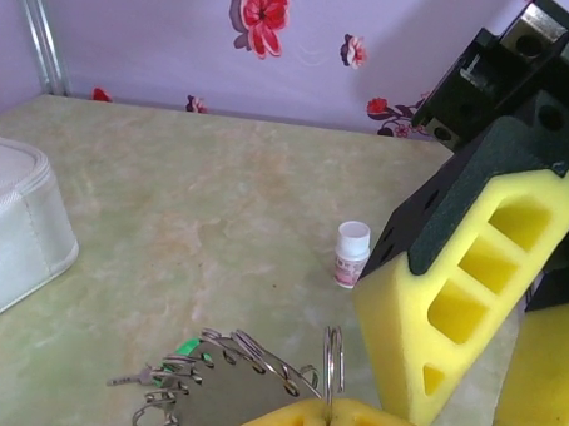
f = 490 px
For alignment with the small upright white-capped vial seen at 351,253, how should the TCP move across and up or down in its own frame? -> To center the small upright white-capped vial seen at 351,253 on the tool axis, the gripper moves 17 millimetres right and 128 millimetres down.
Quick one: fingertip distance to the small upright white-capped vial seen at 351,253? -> The small upright white-capped vial seen at 351,253 is 298 millimetres away.
